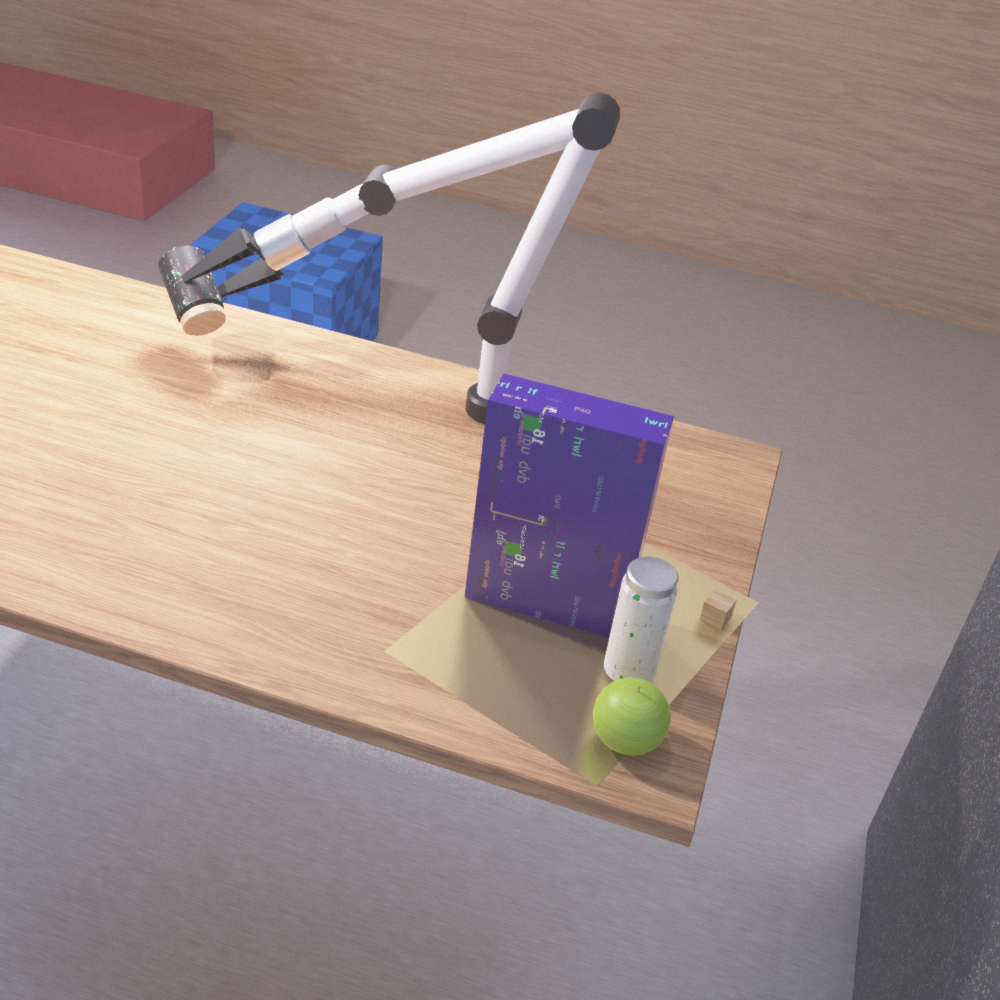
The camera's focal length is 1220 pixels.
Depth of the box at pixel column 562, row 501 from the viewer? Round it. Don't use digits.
One hundred thirty-four centimetres.
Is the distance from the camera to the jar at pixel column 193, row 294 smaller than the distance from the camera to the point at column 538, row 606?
Nope.
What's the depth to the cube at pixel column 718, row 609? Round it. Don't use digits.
One hundred forty-five centimetres.
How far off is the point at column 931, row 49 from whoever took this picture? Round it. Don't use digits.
Three hundred thirty-six centimetres.
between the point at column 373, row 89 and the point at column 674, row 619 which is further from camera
The point at column 373, row 89.
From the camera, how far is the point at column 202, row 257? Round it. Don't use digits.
One hundred seventy-five centimetres.
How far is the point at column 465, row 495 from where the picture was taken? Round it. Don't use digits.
One hundred sixty-two centimetres.
